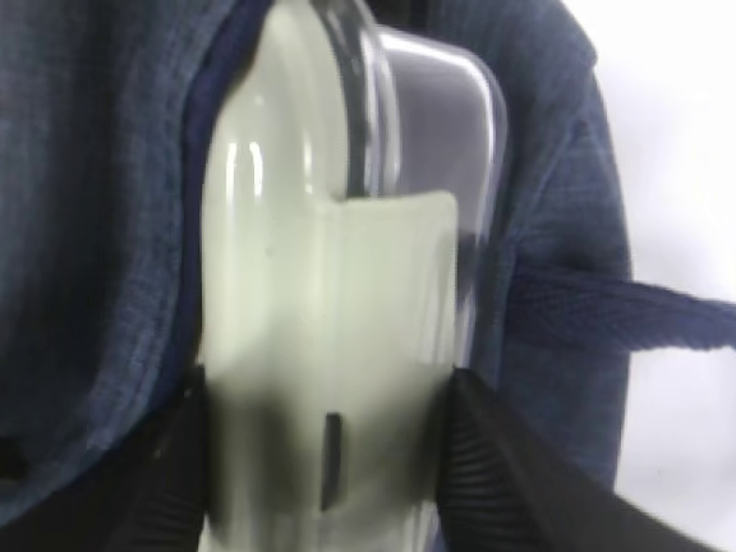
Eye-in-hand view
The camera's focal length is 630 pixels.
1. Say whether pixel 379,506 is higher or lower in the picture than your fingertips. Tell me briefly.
Pixel 379,506 is lower in the picture.
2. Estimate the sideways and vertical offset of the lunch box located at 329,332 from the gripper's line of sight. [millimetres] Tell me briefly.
It needs 0 mm right and 28 mm up.
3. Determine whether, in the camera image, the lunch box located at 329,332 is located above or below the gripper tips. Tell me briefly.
In the camera image, the lunch box located at 329,332 is above the gripper tips.
